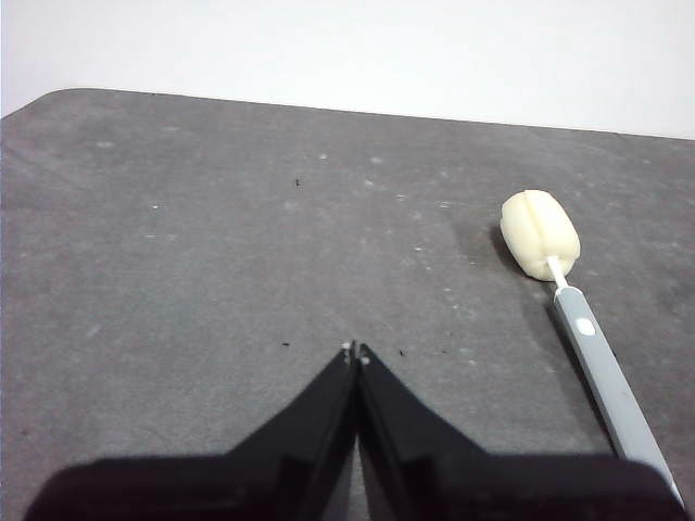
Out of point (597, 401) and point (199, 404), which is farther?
point (597, 401)

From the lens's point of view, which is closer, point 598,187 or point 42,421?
point 42,421

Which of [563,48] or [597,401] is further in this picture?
[563,48]

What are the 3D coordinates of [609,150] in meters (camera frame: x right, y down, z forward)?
(0.359, -0.157, 0.702)

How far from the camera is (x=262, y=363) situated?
0.288m

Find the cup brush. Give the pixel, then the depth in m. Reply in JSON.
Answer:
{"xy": [565, 315], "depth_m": 0.333}

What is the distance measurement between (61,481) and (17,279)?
33.4cm

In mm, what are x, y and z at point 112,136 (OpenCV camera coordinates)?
(-271, -139, 552)

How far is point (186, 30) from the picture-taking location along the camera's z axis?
2.144 feet

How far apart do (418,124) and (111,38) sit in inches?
16.86

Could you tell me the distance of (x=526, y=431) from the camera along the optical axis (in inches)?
10.53

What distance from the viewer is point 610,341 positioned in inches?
13.49

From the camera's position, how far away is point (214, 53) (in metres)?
0.671

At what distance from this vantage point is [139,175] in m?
0.477

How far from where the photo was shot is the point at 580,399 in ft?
0.959

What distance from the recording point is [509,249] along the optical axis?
0.412 meters

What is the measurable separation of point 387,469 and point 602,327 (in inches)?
12.70

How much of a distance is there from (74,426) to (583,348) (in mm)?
287
